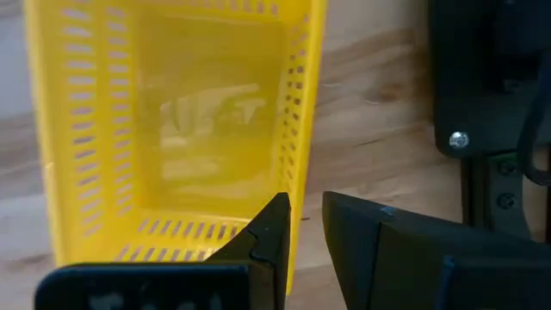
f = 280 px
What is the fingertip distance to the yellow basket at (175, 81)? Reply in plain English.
About 4.7 inches straight-line.
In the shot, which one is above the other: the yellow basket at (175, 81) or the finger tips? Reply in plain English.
In the shot, the yellow basket at (175, 81) is above the finger tips.
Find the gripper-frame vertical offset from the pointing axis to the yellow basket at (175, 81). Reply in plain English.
The gripper should go 1.5 inches up.
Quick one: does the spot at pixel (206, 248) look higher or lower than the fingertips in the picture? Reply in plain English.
The spot at pixel (206, 248) is lower in the picture.
